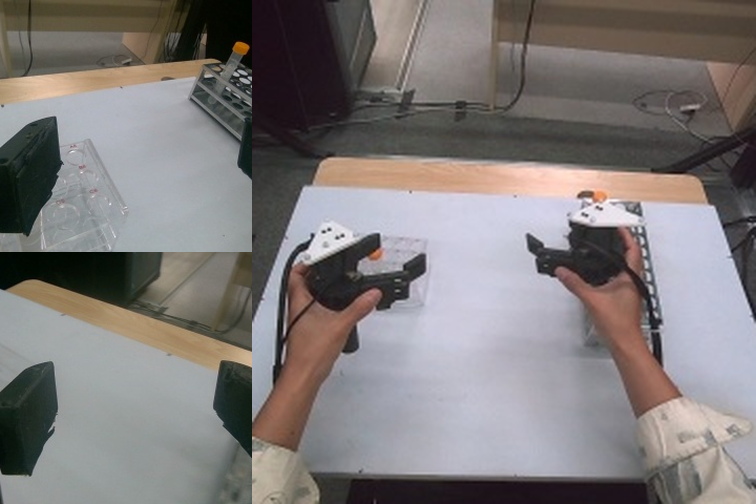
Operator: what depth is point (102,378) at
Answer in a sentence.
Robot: Point (102,378) lies at roughly 299 mm from the camera.
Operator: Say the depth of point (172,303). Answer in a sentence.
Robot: Point (172,303) lies at roughly 1814 mm from the camera.
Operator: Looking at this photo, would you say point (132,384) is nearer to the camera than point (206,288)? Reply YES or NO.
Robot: YES
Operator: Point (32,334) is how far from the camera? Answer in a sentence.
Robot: The camera is separated from point (32,334) by 356 mm.
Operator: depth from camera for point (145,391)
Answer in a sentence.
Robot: Relative to the camera, point (145,391) sits at a depth of 286 mm.
